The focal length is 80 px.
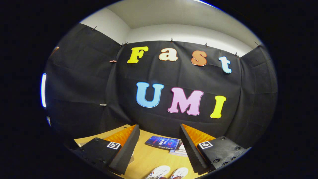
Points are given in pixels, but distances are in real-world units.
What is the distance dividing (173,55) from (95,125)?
1.48 metres

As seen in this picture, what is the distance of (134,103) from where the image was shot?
984 millimetres

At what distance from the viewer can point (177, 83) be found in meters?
0.88

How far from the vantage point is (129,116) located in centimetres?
100.9

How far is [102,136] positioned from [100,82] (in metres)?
0.83

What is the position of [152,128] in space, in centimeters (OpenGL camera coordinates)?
(-10.8, -49.9, -89.0)

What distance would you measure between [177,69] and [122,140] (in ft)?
3.05

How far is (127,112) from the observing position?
101.9 centimetres

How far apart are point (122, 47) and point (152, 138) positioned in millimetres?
1723

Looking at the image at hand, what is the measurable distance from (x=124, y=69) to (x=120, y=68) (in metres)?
0.10

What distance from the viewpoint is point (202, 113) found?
0.79 metres

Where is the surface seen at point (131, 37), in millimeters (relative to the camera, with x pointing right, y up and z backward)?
(-642, 1348, -1282)

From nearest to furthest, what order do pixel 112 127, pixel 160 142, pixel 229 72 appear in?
pixel 160 142 < pixel 229 72 < pixel 112 127

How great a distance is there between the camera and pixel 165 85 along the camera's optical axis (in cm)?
91.0

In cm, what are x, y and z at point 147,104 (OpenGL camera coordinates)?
(-16.3, -15.4, -93.5)

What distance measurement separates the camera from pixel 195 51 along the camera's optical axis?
86.9cm

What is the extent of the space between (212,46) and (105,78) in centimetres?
170.1

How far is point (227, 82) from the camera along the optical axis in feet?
2.42

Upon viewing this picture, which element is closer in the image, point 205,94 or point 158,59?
point 205,94

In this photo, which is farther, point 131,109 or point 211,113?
point 131,109

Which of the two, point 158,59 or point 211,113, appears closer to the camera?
point 211,113

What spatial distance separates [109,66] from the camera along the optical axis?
1050 mm

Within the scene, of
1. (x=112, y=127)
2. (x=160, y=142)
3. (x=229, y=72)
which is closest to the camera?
(x=160, y=142)
